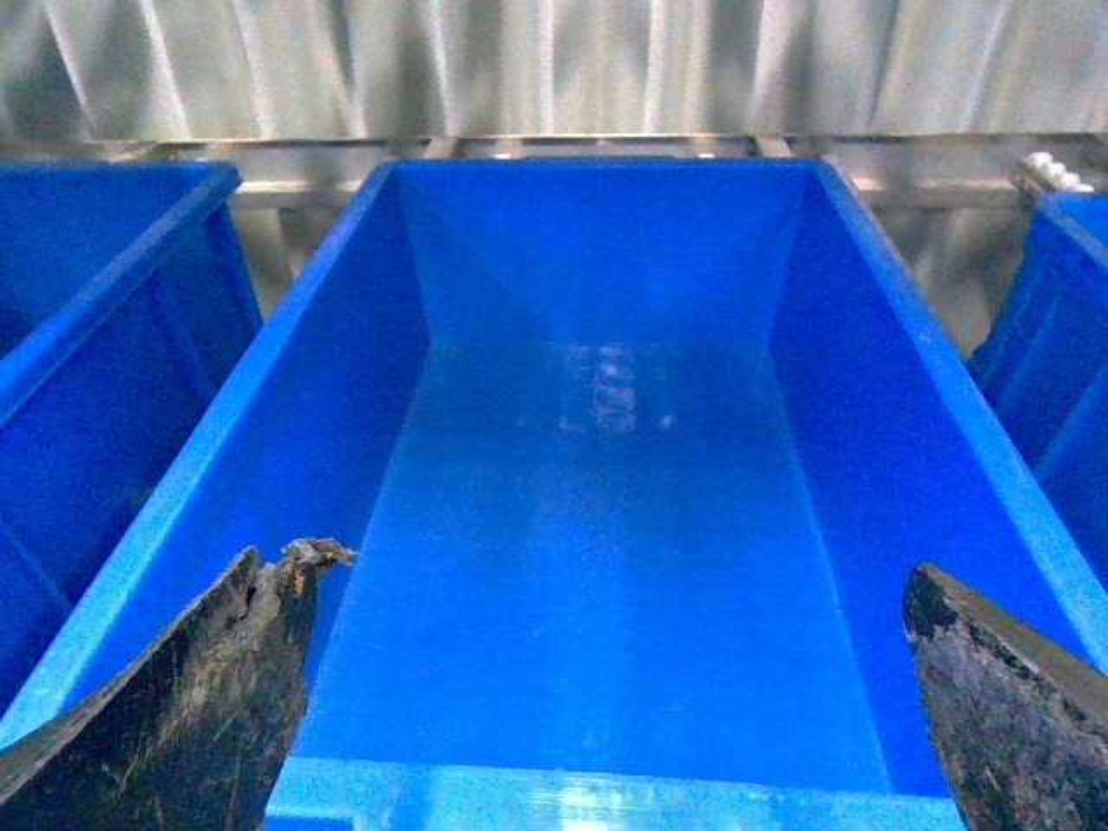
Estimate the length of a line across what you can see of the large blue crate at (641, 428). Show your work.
Real span: about 34.9 cm
Edge pixels: (152, 495), (1040, 493)
Span in pixels = sqrt((1040 - 152)^2 + (495 - 493)^2) = 888 px
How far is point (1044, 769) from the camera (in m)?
0.072
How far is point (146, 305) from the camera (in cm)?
43.1
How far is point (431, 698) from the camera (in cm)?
38.5
